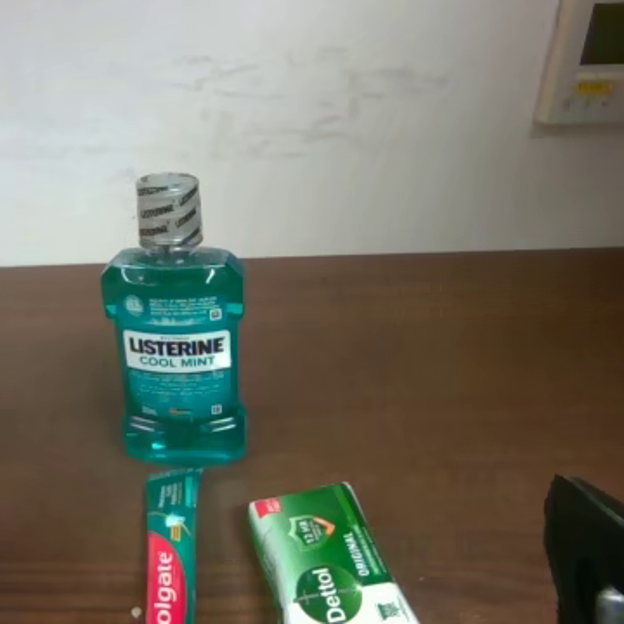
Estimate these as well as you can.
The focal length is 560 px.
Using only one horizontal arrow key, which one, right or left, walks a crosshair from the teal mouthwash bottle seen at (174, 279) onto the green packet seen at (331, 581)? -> right
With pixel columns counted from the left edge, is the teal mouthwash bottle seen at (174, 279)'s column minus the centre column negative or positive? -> negative
